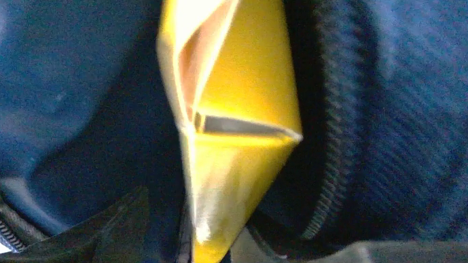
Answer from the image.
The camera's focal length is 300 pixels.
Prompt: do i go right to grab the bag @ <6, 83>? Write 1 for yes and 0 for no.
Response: 0

